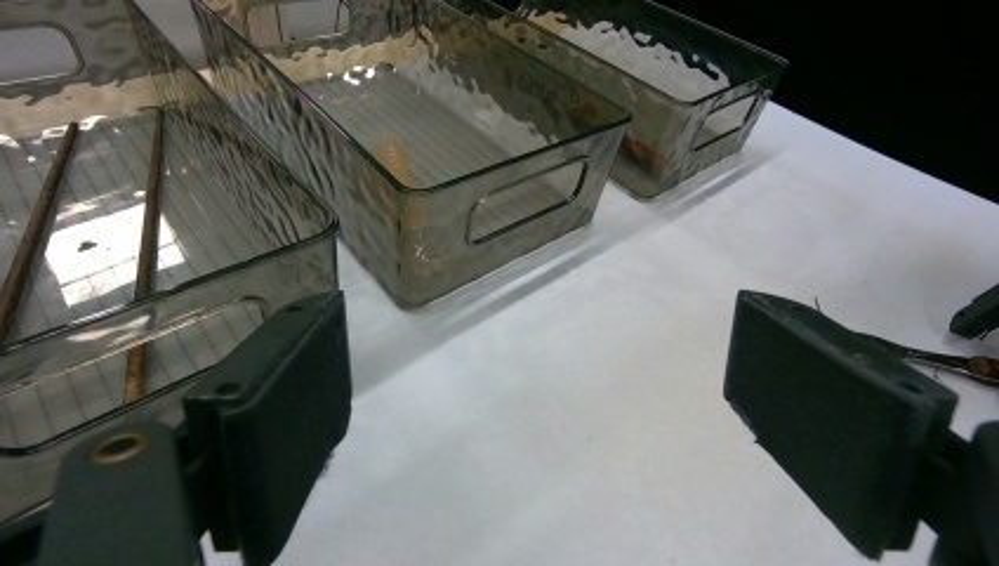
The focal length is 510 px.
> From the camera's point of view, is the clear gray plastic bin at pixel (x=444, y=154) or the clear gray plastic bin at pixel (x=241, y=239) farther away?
The clear gray plastic bin at pixel (x=444, y=154) lies farther out.
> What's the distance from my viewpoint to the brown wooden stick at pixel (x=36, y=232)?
Approximately 0.256 metres.
